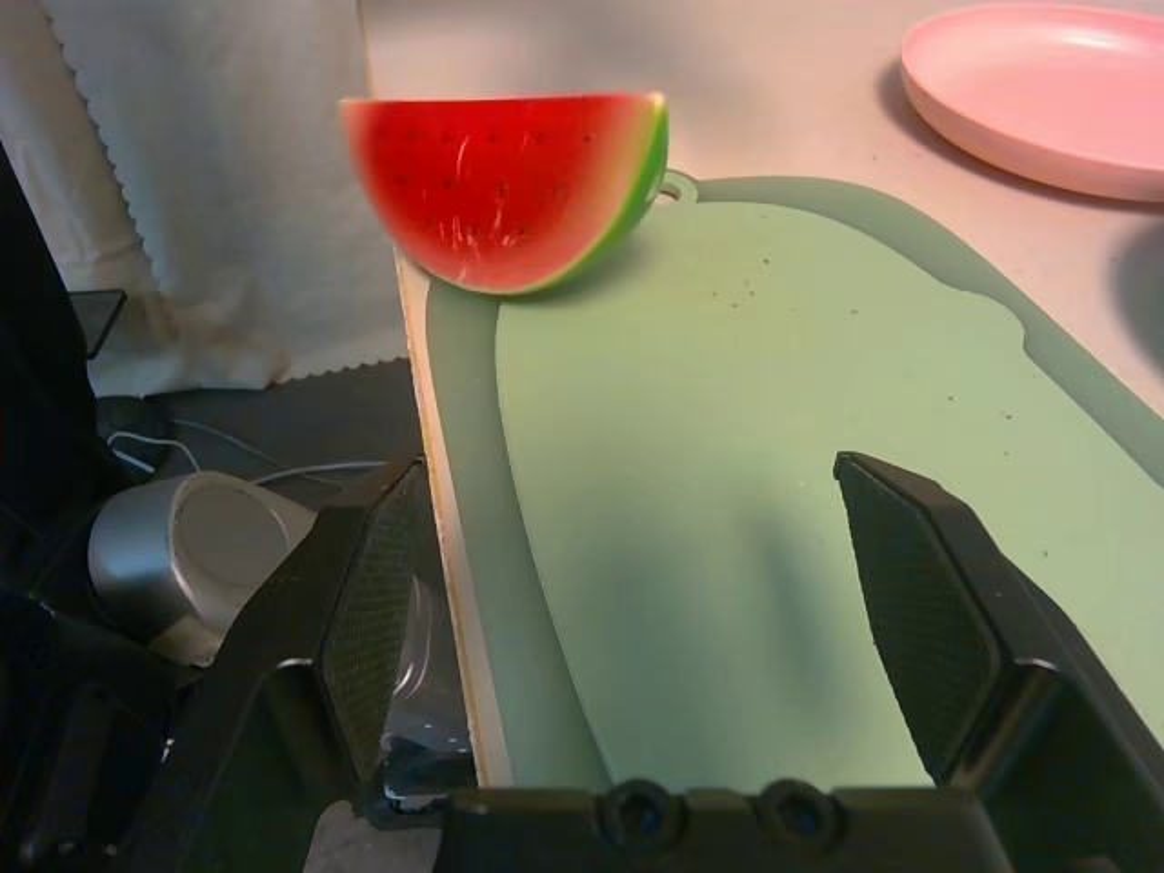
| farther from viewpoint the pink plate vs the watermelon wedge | The pink plate. |
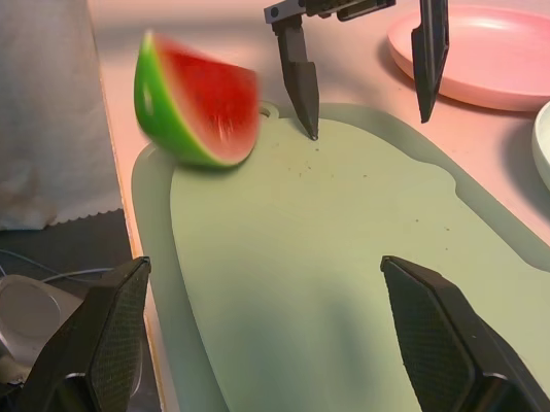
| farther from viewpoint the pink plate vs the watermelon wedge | The pink plate. |
